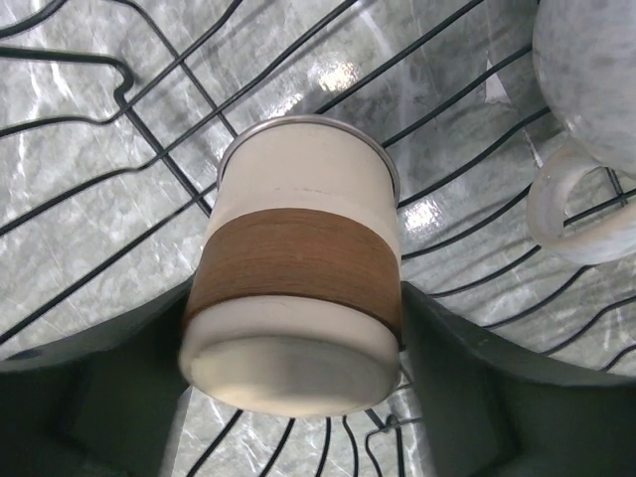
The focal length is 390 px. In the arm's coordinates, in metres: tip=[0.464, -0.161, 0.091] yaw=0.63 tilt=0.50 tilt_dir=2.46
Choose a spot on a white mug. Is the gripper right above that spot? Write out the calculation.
White mug: at (583, 40)
Spot straight below the gripper: (301, 287)
Gap right in the picture ≈ 0.075 m
Gap up in the picture ≈ 0.083 m
Picture right, in the arm's axes = (cos(yaw), sin(yaw)) = (cos(0.63), sin(0.63)) = (0.808, 0.589)
Picture up, in the arm's axes = (-sin(yaw), cos(yaw)) = (-0.589, 0.808)
Move = gap right × picture right + gap up × picture up = 0.075 × (0.808, 0.589) + 0.083 × (-0.589, 0.808) = (0.012, 0.111) m
Target = tip + move = (0.464, -0.161) + (0.012, 0.111) = (0.476, -0.050) m
Distance to move = √(0.012² + 0.111²) = 0.112 m
Lined up (within 0.02 m)? 0.112 ≥ 0.02, so no
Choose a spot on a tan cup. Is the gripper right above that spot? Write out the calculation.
Tan cup: at (292, 320)
Spot straight below the gripper: (301, 287)
Gap right in the picture ≈ 0.009 m (measured parallel to the ground, though from here the point appears left of the landing spot)
Gap up in the picture ≈ 0.022 m (measured parallel to the ground, though from here the point appears below the landing spot)
Picture right, in the arm's axes = (cos(yaw), sin(yaw)) = (cos(0.63), sin(0.63)) = (0.808, 0.589)
Picture up, in the arm's axes = (-sin(yaw), cos(yaw)) = (-0.589, 0.808)
Move = gap right × picture right + gap up × picture up = 0.009 × (0.808, 0.589) + 0.022 × (-0.589, 0.808) = (-0.006, 0.023) m
Target = tip + move = (0.464, -0.161) + (-0.006, 0.023) = (0.458, -0.138) m
Distance to move = √((-0.006)² + 0.023²) = 0.024 m
Lined up (within 0.02 m)? 0.024 ≥ 0.02, so no
